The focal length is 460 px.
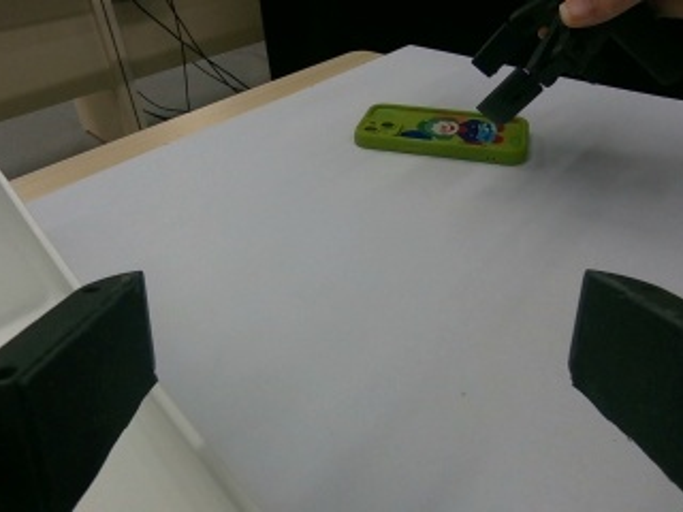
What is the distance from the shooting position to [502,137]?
41.5cm

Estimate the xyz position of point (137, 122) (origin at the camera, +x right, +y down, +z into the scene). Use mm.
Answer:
(-750, -491, 1671)

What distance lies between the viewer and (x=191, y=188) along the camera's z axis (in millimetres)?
383

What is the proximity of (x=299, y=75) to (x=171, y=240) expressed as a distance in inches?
15.64

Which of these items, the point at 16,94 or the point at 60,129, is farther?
the point at 60,129

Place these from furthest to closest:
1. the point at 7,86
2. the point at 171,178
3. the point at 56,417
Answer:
the point at 7,86 → the point at 171,178 → the point at 56,417

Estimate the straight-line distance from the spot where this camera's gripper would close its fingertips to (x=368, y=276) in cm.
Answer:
18.4

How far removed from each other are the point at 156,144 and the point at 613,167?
0.436m

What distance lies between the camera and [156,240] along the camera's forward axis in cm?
32.8

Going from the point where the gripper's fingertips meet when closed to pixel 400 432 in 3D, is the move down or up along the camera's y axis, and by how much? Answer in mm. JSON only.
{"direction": "down", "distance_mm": 73}

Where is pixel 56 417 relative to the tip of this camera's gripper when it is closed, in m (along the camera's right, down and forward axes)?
(-0.045, 0.015, -0.051)

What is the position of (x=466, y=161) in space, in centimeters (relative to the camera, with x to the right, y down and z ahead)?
(10.9, -8.4, 41.2)

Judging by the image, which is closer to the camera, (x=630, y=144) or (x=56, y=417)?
(x=56, y=417)

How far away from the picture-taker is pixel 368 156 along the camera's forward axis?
41.9 centimetres

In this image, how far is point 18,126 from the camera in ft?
7.029

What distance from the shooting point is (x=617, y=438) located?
21.1cm

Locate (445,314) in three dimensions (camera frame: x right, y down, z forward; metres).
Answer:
(0.060, 0.034, 0.271)

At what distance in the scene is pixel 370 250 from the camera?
1.042 ft

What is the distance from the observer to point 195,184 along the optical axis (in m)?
0.387

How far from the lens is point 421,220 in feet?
1.126

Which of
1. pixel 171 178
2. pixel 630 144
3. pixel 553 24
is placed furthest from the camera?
pixel 630 144

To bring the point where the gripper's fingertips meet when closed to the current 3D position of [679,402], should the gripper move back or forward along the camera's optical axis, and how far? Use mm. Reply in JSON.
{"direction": "back", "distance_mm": 41}

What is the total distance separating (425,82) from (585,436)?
452mm

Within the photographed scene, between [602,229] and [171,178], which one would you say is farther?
[171,178]

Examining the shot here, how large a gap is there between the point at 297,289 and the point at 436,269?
0.090 m

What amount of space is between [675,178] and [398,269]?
260 mm

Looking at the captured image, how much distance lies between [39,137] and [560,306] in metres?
2.394
